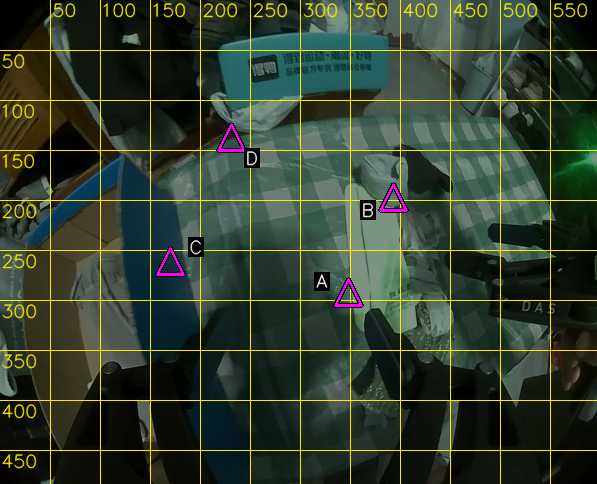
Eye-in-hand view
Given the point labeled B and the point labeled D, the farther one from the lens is the point labeled D.
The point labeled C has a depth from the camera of 19.4 cm.
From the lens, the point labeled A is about 22.3 cm away.
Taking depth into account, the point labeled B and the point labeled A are 11.2 cm apart.
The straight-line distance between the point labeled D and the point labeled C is 49.1 cm.
